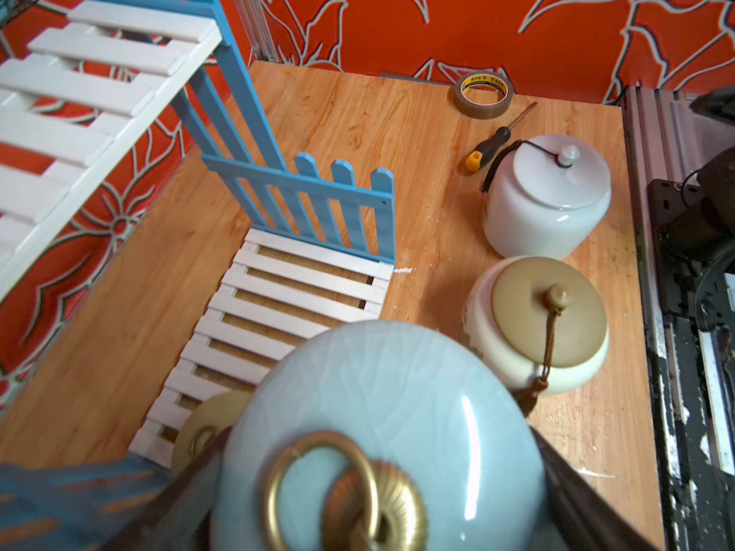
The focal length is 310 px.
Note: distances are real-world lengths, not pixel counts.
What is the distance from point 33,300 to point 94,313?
6.3cm

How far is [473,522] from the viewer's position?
0.064m

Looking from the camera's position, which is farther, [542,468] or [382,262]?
[382,262]

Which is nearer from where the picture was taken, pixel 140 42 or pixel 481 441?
pixel 481 441

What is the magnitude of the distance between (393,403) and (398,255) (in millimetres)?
359

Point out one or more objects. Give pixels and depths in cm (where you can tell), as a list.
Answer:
- screwdriver (489, 147)
- blue-grey canister (384, 391): 7.3 cm

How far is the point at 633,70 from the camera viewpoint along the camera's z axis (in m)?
0.516

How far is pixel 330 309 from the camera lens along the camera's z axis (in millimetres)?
387

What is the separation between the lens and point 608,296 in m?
0.378

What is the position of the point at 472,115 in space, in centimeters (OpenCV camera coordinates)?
(18.3, -26.2, 52.7)

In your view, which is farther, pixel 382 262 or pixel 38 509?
pixel 382 262

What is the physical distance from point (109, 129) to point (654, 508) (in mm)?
506

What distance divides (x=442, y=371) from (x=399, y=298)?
323 millimetres

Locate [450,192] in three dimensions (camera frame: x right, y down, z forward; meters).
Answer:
(0.127, -0.119, 0.464)

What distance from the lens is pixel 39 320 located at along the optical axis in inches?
16.24

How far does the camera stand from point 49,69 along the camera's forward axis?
17.9cm

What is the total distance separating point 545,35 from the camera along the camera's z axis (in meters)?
0.517

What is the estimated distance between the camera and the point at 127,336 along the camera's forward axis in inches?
16.04
